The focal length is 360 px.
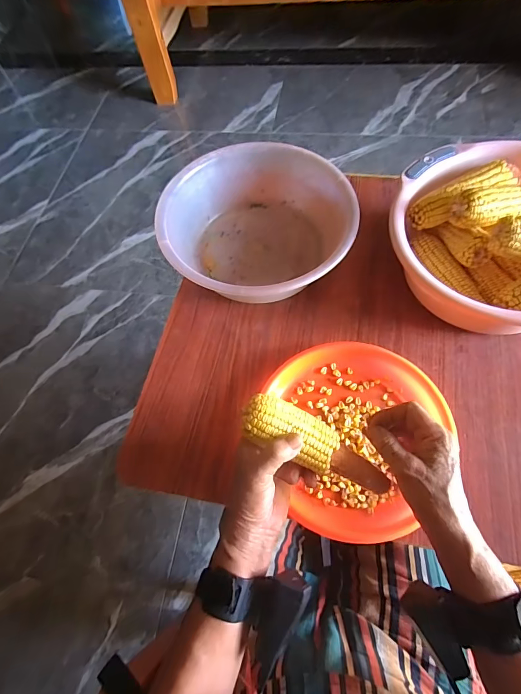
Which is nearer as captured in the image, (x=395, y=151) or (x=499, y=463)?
(x=499, y=463)

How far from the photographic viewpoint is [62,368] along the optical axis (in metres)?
1.060

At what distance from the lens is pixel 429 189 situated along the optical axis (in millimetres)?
529

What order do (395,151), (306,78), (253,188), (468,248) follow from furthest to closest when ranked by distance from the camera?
(306,78)
(395,151)
(253,188)
(468,248)

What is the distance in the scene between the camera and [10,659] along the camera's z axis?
2.501 feet

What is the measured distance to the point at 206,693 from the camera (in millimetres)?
293

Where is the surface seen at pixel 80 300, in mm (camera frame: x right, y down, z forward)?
(-568, -145, 1157)

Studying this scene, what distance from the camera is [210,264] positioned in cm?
59.9

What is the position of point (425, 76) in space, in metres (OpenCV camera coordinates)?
(0.706, -1.151, 1.590)

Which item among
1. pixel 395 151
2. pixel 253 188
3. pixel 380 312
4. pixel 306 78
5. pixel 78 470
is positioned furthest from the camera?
pixel 306 78

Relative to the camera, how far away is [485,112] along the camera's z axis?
1.506 m

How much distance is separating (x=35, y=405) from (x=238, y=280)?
779mm

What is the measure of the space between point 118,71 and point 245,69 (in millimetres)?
604

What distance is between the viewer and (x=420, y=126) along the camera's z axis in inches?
58.27

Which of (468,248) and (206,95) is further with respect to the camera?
(206,95)

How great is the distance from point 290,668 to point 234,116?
1.766 meters

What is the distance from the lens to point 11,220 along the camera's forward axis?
52.73 inches

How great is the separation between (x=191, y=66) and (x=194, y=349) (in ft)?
6.204

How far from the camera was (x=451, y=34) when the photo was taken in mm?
1835

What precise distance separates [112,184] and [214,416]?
124.4 cm

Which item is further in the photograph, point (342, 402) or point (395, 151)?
point (395, 151)

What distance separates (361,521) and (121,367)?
0.859 metres

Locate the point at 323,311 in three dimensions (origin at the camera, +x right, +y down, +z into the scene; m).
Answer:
(0.096, -0.053, 0.553)
